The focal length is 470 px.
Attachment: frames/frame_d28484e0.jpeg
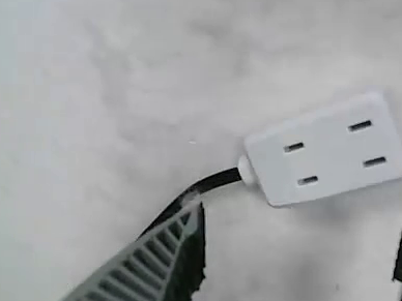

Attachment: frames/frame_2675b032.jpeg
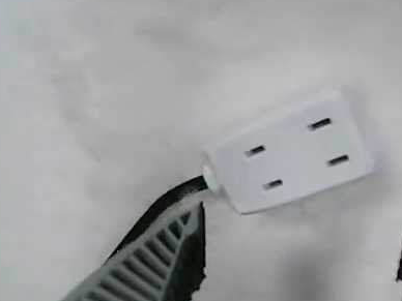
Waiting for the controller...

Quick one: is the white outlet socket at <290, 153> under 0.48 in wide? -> no
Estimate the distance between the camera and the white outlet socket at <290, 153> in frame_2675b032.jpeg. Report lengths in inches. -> 5.5
